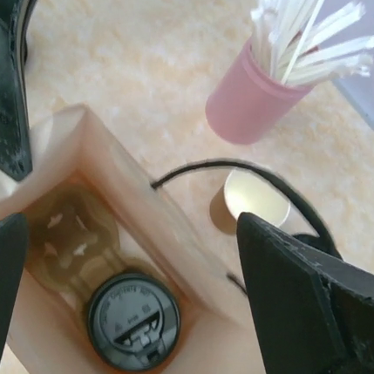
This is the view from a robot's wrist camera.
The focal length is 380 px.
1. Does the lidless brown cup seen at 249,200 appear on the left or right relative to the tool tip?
Right
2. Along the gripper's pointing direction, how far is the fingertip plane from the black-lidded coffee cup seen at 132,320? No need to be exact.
Approximately 0.04 meters
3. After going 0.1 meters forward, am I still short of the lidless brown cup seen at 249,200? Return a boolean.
True
